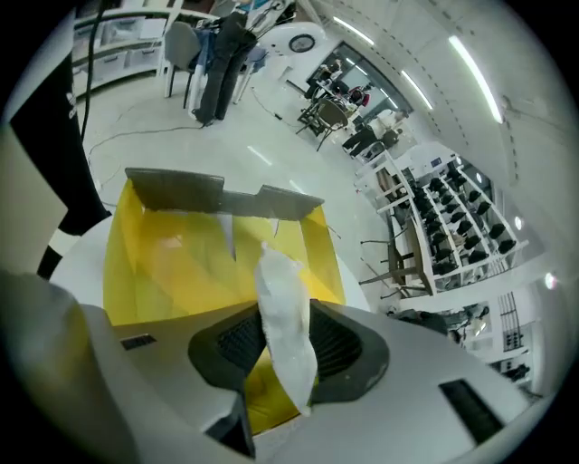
the surface at (404, 286) range from camera	1.20 m
the surface at (348, 225) rearward offset from the surface at (242, 133)	0.33 m
the surface at (356, 169) distance to camera	2.60 m
more distant: the surface at (410, 301) or the surface at (403, 224)	the surface at (403, 224)
